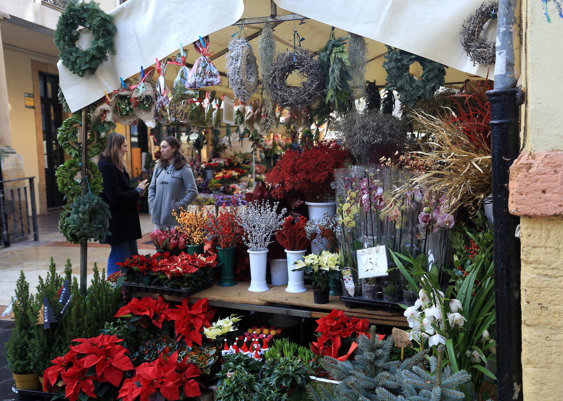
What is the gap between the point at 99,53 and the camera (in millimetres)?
2847

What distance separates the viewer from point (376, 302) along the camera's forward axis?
249cm

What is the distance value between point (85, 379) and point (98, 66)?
1933mm

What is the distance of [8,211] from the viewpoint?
24.5 feet

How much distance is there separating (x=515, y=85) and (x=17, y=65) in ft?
36.4

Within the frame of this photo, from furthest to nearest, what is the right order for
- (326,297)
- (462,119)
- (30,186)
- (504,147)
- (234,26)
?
(30,186) → (234,26) → (326,297) → (462,119) → (504,147)

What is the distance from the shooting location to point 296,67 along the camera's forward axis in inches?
114

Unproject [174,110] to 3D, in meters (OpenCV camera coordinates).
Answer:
(-0.93, -0.78, 3.88)

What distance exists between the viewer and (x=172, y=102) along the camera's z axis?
3336 millimetres

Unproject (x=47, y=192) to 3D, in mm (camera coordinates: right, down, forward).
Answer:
(-5871, -202, 11187)

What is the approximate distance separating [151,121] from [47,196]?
372 inches

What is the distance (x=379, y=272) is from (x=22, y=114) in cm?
1026

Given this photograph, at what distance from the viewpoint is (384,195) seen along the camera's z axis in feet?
8.11

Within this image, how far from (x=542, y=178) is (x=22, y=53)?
11.4 metres

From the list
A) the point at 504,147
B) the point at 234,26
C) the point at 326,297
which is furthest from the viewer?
the point at 234,26

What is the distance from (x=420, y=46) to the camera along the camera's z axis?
7.42ft

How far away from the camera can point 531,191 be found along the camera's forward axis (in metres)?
1.56

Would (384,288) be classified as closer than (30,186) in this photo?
Yes

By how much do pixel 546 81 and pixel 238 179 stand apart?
7.90m

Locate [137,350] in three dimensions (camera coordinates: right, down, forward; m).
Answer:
(-0.96, 1.00, 2.97)

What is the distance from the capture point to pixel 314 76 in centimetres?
286

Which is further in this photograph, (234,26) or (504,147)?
(234,26)

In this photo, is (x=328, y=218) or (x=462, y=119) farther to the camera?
(x=328, y=218)
